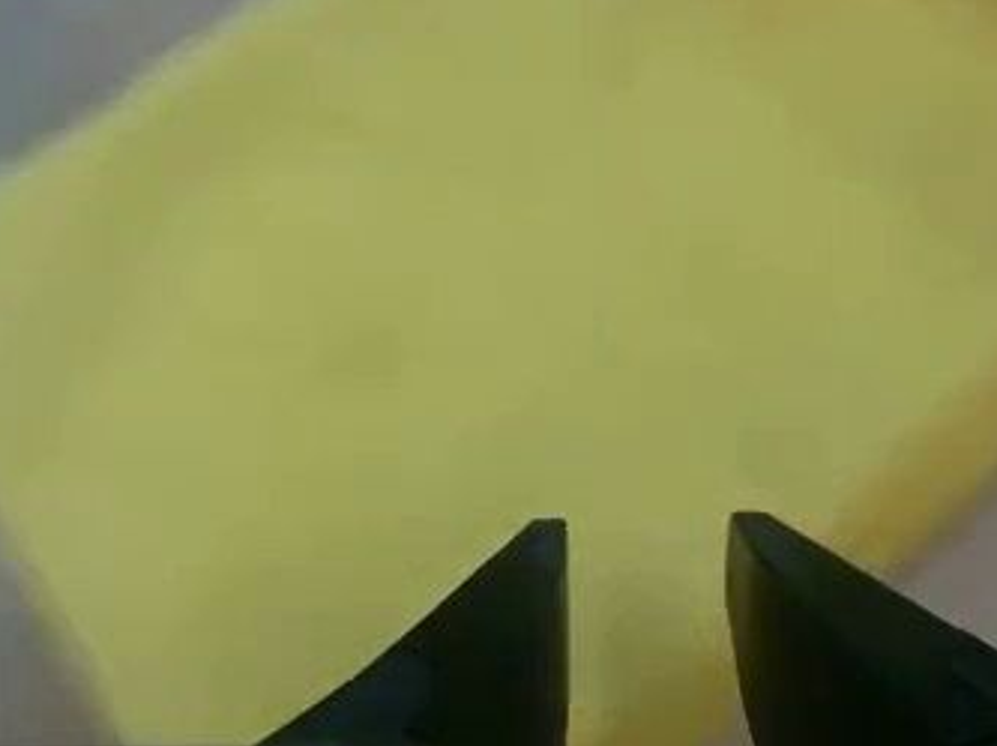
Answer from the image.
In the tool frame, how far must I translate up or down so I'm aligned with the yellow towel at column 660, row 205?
2.9 centimeters up

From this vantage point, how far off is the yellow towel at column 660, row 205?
16.0 centimeters

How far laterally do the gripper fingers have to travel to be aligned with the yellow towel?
0.7 centimeters right

